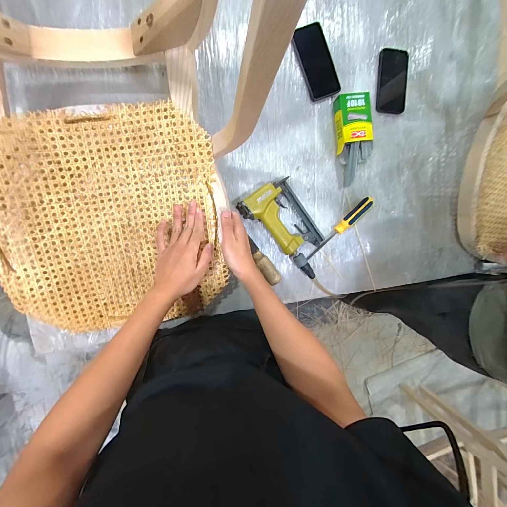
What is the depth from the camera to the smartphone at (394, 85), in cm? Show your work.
Opposite edges: (394, 48), (389, 114)
Physical span across the line of sight: about 15.9 cm
Span in pixels = sqrt((394 - 389)^2 + (114 - 48)^2) = 66 px
Focal length: about 260 px
Depth = focal length * physical span / span in pixels = 260 * 15.9 / 66 = 62.6 cm
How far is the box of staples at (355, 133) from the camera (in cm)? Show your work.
Opposite edges: (341, 94), (349, 186)
Physical span across the line of sight: about 22.4 cm
Span in pixels = sqrt((349 - 341)^2 + (186 - 94)^2) = 92 px
Depth = focal length * physical span / span in pixels = 260 * 22.4 / 92 = 63.3 cm
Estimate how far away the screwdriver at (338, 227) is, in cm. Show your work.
Opposite edges: (309, 259), (371, 197)
Physical span across the line of sight: about 21.9 cm
Span in pixels = sqrt((371 - 309)^2 + (259 - 197)^2) = 88 px
Depth = focal length * physical span / span in pixels = 260 * 21.9 / 88 = 64.7 cm
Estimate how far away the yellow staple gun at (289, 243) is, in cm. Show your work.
Opposite edges: (259, 187), (315, 277)
Physical span across the line of sight: about 25.3 cm
Span in pixels = sqrt((315 - 259)^2 + (277 - 187)^2) = 106 px
Depth = focal length * physical span / span in pixels = 260 * 25.3 / 106 = 62.1 cm
